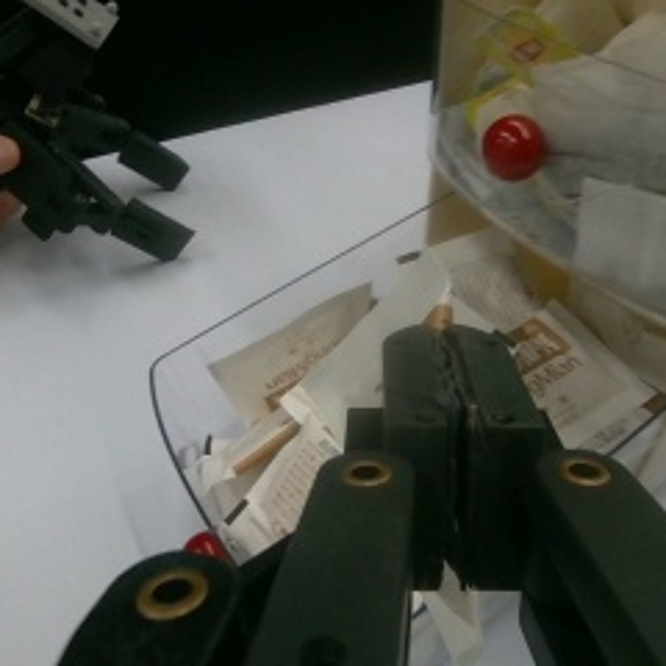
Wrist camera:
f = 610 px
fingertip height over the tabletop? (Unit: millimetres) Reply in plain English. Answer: To bring its tips level with the tabletop, the hand must descend 127mm.
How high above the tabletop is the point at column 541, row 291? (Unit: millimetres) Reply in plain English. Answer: Relative to the tabletop, the height of the point at column 541, row 291 is 62mm.
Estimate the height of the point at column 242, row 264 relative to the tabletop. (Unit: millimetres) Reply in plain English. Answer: Relative to the tabletop, the height of the point at column 242, row 264 is 0mm.
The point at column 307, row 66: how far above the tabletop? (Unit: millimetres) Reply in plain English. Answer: Relative to the tabletop, the height of the point at column 307, row 66 is 15mm.
